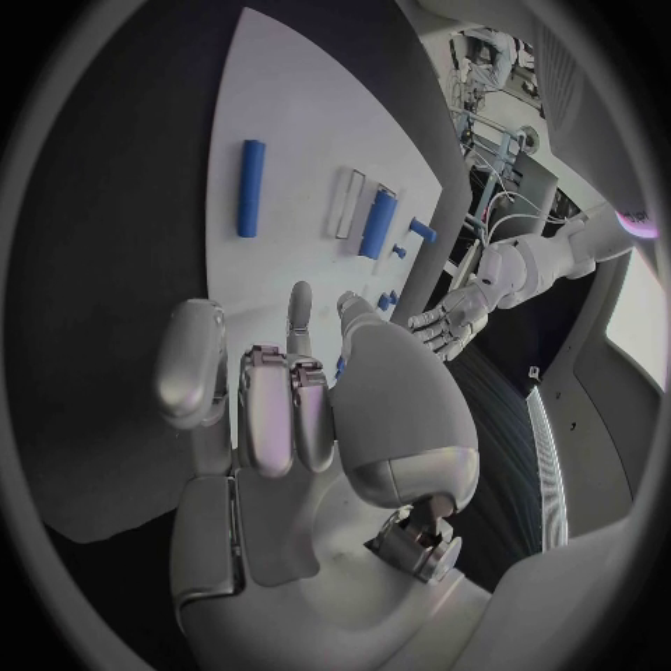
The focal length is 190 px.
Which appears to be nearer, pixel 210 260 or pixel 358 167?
pixel 210 260

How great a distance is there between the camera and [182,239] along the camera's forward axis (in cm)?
9.4

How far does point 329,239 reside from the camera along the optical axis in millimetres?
184

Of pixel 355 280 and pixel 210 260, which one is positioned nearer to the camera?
pixel 210 260

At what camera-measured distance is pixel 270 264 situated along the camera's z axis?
0.498 feet

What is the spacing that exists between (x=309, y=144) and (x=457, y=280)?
60.06 inches

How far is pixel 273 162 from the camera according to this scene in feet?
0.353

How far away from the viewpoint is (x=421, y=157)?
0.210 metres

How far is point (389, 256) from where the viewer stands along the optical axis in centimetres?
27.4

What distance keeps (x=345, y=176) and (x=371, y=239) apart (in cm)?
5.9

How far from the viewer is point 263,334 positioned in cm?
18.1

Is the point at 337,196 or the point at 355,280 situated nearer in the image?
the point at 337,196

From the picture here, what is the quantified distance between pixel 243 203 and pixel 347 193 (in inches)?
3.79

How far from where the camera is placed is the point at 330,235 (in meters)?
0.182

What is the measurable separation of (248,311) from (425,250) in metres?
0.402

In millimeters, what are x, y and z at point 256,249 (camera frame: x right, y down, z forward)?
(-59, -54, 135)

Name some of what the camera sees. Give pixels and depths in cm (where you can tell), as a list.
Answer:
- blue block (379, 222): 17.9 cm
- blue bar (253, 183): 9.3 cm
- white task board (281, 111)

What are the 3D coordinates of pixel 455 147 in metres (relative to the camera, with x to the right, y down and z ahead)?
(0.250, -0.304, 0.258)
